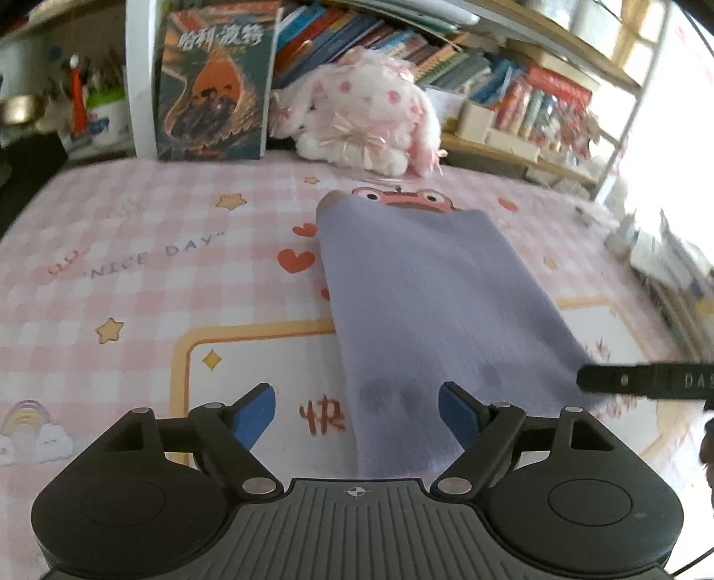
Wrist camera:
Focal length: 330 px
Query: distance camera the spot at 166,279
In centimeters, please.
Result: 25.3 cm
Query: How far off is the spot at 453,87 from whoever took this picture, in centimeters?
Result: 49.0 cm
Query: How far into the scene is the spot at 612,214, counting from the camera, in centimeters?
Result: 60.2 cm
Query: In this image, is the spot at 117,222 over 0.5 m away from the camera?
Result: no
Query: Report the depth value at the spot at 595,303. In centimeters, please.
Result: 34.5 cm
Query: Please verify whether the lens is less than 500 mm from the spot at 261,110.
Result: yes
